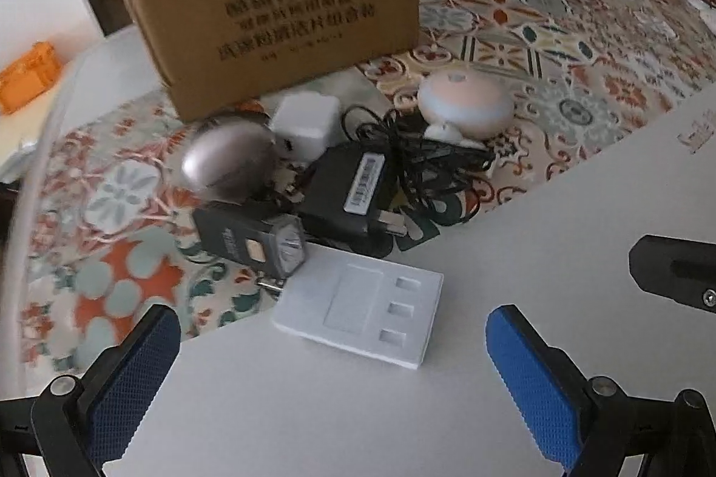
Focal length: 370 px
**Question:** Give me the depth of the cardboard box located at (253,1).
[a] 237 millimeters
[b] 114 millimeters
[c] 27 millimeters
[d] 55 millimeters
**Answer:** a

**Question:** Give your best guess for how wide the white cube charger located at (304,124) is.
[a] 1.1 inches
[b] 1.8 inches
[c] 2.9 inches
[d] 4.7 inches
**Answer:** b

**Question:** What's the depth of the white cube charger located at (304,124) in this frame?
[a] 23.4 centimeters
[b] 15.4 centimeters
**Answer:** a

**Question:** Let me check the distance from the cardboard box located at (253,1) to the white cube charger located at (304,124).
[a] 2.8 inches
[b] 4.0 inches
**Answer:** b

